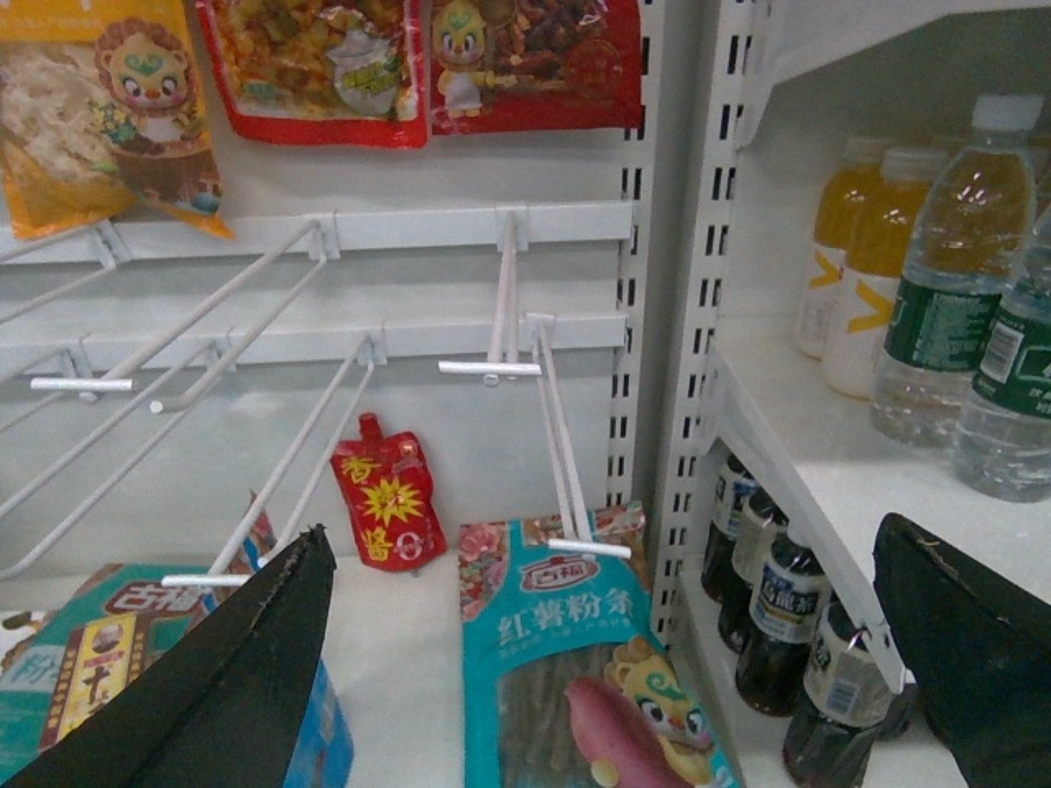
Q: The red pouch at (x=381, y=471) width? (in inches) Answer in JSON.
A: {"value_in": 3.5}
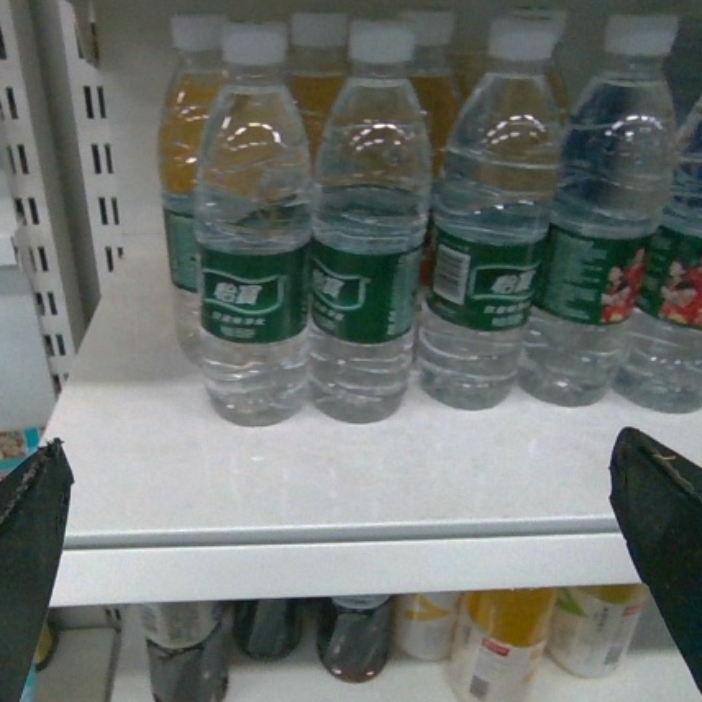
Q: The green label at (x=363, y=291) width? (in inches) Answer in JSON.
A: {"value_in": 2.2}
